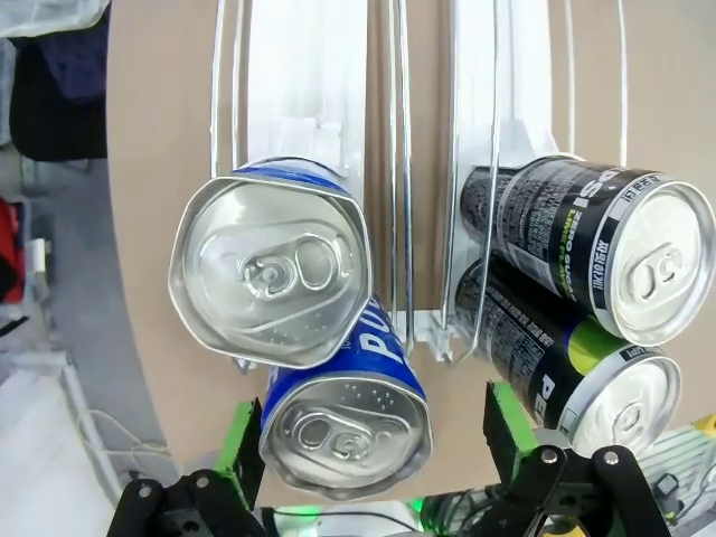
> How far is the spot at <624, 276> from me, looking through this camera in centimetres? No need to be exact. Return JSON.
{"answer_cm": 10}
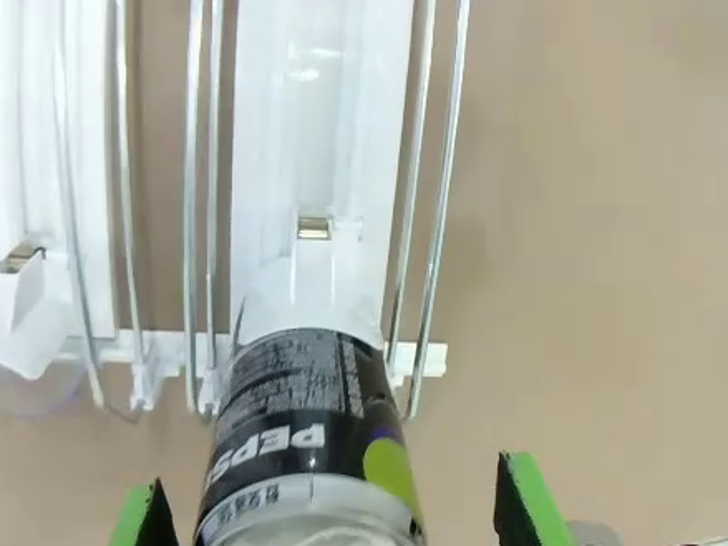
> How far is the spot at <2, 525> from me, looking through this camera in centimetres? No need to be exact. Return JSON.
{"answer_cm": 29}
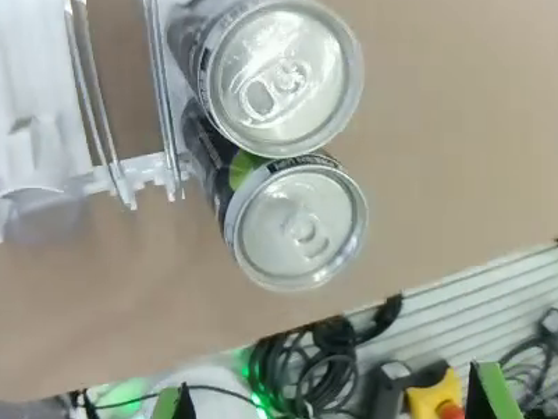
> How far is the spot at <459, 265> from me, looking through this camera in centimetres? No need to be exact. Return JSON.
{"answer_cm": 44}
